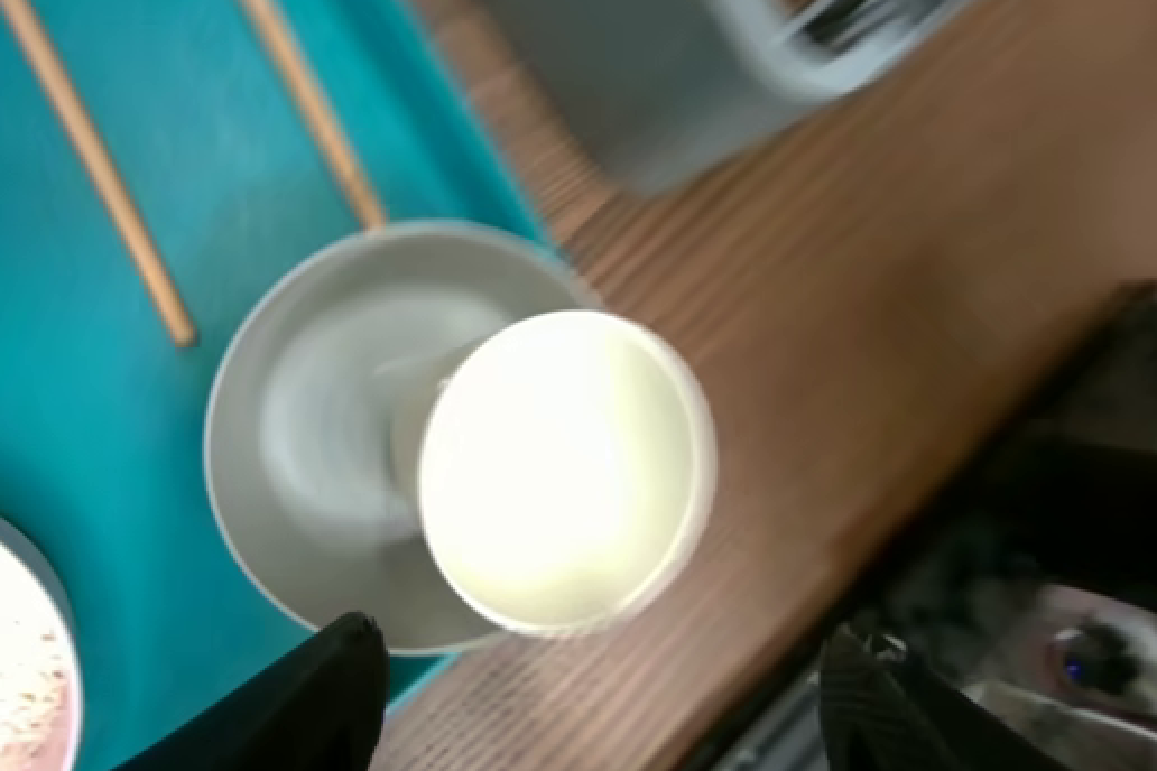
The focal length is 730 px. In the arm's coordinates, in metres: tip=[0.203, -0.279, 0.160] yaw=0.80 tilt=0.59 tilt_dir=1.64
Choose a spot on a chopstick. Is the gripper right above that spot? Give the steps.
Chopstick: at (25, 23)
Spot straight below the gripper: (408, 483)
Error right in the picture ≈ -0.101 m
Error up in the picture ≈ 0.127 m
Picture right, in the arm's axes = (cos(yaw), sin(yaw)) = (cos(0.80), sin(0.80)) = (0.697, 0.717)
Picture up, in the arm's axes = (-sin(yaw), cos(yaw)) = (-0.717, 0.697)
Move = error right * picture right + error up * picture up = -0.101 * (0.697, 0.717) + 0.127 * (-0.717, 0.697) = (-0.161, 0.016) m
Target = tip + move = (0.203, -0.279) + (-0.161, 0.016) = (0.042, -0.263) m
Distance to move = sqrt((-0.161)^2 + 0.016^2) = 0.162 m
Lined up (within 0.02 m)? 0.162 >= 0.02, so no
